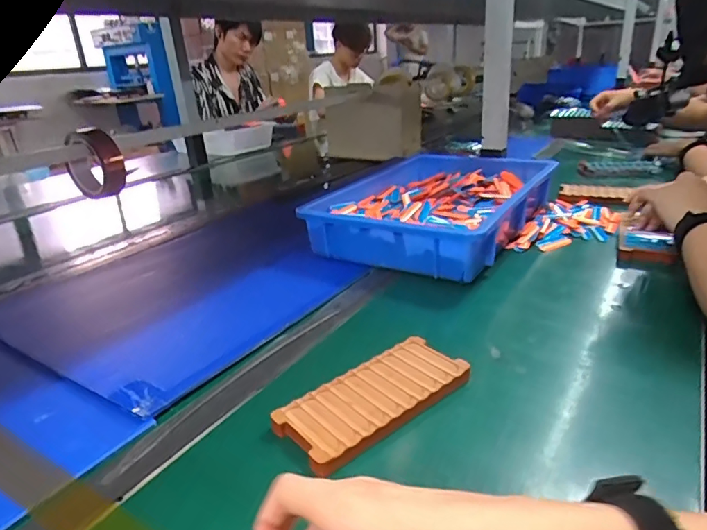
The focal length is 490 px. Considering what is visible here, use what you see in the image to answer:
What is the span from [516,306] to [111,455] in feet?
1.459

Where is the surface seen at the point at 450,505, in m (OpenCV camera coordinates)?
(0.039, 0.096, 0.195)

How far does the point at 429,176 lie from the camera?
103.7 cm

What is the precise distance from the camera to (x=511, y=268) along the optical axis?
67.4 centimetres

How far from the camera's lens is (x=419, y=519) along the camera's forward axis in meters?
0.189

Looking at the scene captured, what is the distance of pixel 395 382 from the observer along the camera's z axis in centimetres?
44.3

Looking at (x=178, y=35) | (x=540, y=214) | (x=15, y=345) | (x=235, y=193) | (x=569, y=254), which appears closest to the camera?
(x=15, y=345)

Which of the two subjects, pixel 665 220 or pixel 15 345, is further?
pixel 665 220

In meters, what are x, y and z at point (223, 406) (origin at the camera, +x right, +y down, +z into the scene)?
(-0.118, 0.129, 0.445)

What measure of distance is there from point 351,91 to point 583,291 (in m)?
1.090

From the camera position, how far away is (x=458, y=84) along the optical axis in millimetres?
2177

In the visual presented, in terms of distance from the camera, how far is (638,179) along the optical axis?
1128 millimetres

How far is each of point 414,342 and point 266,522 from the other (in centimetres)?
29.1

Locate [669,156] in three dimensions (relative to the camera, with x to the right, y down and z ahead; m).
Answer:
(0.784, -0.269, 1.210)

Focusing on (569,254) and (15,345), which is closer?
(15,345)

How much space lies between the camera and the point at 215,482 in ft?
1.229

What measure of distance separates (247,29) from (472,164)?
1610 millimetres

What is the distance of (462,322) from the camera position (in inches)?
21.83

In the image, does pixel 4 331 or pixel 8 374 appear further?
pixel 4 331

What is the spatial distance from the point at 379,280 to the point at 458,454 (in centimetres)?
30.5

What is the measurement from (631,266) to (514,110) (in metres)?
1.684

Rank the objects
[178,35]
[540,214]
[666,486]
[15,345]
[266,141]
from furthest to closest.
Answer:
[266,141] > [178,35] > [540,214] > [15,345] > [666,486]

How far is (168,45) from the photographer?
4.542 feet
